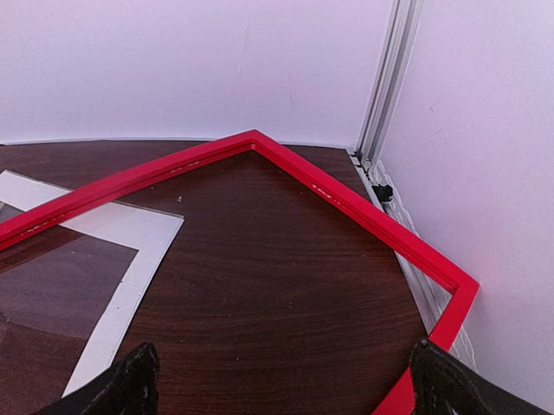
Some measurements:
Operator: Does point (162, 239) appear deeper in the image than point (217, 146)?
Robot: No.
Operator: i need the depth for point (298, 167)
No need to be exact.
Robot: About 340 mm from the camera.
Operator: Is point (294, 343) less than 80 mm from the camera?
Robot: No.
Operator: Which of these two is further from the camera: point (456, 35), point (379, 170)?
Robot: Point (379, 170), I'd say.
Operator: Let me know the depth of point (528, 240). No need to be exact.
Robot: The depth is 177 mm.
